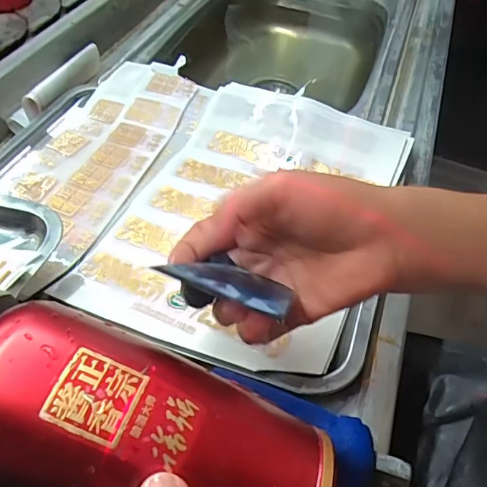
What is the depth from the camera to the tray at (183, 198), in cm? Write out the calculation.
Edge pixels: (51, 285), (348, 385)
Physical span across the line of sight ≈ 27.5 cm
Apparent span = sqrt((348 - 51)^2 + (385 - 285)^2) = 313 px
Focal length ≈ 470 px
Distance from the camera = focal length * physical span / apparent span = 470 * 27.5 / 313 = 41.3 cm
